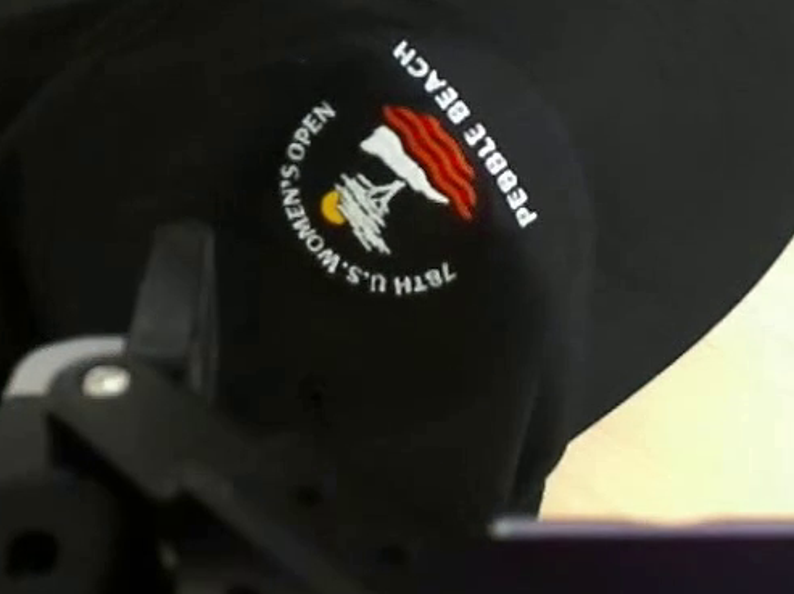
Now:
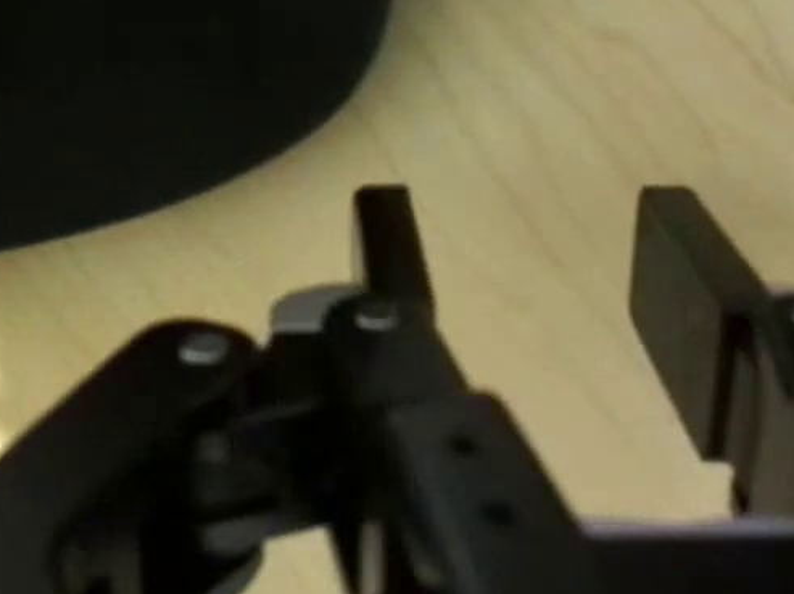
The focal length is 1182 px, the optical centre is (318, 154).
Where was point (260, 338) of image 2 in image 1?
hidden
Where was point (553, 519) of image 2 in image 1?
on the gripper
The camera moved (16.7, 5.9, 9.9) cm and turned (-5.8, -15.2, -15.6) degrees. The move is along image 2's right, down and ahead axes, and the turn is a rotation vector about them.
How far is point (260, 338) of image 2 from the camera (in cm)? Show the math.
In image 1: hidden, so can't triangulate
Depth ~ 22.0 cm
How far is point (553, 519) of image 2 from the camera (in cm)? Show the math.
In image 1: it moves with the camera, so can't triangulate
Depth ~ 8.9 cm
